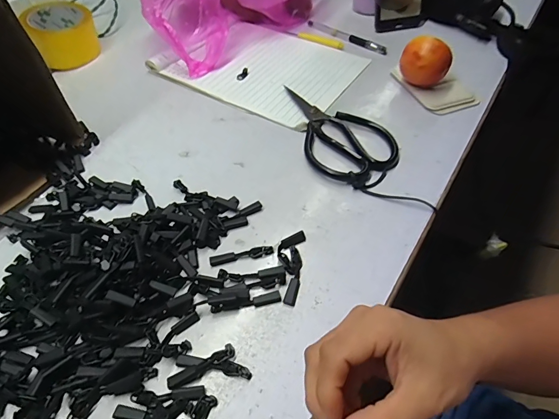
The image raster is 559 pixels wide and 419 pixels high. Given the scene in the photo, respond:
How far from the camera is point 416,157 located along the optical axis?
16.30 inches

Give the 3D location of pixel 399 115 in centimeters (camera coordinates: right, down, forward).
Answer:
(14.6, -11.6, 45.8)

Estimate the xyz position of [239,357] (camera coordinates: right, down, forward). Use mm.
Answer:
(-31, 115, 283)

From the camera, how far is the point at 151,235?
0.327 m

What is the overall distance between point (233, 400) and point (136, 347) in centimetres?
8.5

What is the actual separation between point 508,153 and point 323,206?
180.8cm

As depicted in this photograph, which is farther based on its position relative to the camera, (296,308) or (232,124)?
(232,124)

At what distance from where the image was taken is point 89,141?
444mm

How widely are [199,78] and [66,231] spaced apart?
0.289m

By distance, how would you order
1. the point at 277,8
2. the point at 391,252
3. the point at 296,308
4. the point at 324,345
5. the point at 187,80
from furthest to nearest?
the point at 277,8 > the point at 187,80 > the point at 391,252 > the point at 296,308 > the point at 324,345

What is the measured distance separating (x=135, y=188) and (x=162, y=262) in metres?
0.114

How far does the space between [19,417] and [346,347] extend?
0.784 ft

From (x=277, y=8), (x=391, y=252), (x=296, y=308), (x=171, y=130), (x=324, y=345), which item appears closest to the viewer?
(x=324, y=345)

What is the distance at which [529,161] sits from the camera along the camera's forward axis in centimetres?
182.7

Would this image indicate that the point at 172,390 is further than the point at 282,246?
No

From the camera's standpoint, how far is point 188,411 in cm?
25.7

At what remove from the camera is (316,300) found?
1.022ft

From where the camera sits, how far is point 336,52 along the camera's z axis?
0.552 m

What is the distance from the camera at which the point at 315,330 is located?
29.5 cm

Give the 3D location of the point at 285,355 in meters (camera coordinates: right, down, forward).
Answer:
(0.004, 0.113, 0.284)

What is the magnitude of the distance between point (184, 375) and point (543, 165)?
6.809ft

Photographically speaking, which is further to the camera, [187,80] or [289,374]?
[187,80]

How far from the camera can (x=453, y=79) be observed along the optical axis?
49.5 cm
